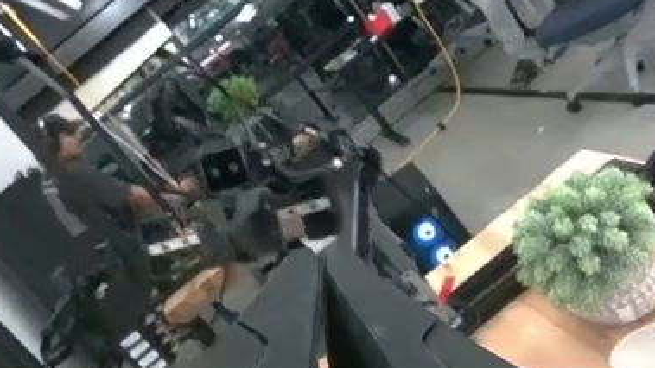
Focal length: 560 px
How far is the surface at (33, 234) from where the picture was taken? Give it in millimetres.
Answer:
It's roughly 1984 millimetres from the lens.
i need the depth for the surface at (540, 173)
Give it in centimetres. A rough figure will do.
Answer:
275 centimetres or so.
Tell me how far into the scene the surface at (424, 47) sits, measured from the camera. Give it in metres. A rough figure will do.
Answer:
4.57 metres.
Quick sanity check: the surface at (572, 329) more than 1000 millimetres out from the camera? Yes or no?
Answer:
No
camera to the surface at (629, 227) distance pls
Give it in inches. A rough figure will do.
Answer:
Depth: 21 inches.
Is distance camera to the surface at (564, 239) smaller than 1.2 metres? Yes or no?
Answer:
Yes
